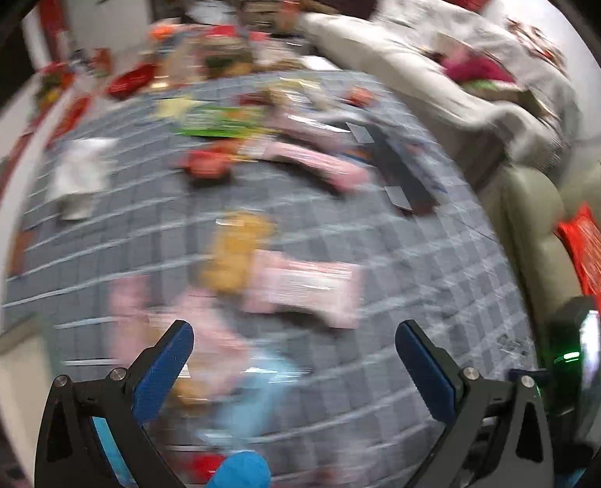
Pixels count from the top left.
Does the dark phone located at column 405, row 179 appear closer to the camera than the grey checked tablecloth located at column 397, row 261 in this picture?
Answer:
No.
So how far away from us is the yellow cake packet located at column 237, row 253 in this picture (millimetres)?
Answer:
216 mm.
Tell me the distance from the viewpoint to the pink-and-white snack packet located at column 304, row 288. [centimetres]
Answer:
21.1 cm.
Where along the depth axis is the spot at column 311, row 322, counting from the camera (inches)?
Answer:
7.8 in.
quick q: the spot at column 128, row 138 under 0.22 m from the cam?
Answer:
No.
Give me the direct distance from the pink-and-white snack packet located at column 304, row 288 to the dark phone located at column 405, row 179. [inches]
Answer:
7.4 in.
